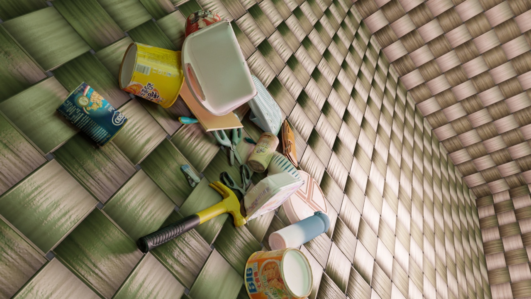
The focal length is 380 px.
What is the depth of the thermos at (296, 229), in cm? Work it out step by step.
Edges: (270, 247), (329, 218)
Real span across the view ≈ 18.8 cm
Span in the image = √((329 - 270)² + (247 - 218)²) = 66 px
Depth = focal length · real span / span in the image = 380 · 18.8 / 66 = 108.2 cm
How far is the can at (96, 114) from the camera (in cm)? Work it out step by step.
Edges: (68, 94), (117, 134)
Real span across the view ≈ 12.3 cm
Span in the image = √((117 - 68)² + (134 - 94)²) = 63 px
Depth = focal length · real span / span in the image = 380 · 12.3 / 63 = 74.2 cm
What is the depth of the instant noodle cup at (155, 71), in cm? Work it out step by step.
Edges: (119, 68), (183, 81)
Real span across the view ≈ 14.8 cm
Span in the image = √((183 - 119)² + (81 - 68)²) = 65 px
Depth = focal length · real span / span in the image = 380 · 14.8 / 65 = 86.5 cm
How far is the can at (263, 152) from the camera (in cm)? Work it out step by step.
Edges: (273, 134), (253, 171)
Real span across the view ≈ 12.3 cm
Span in the image = √((273 - 253)² + (171 - 134)²) = 42 px
Depth = focal length · real span / span in the image = 380 · 12.3 / 42 = 111.3 cm
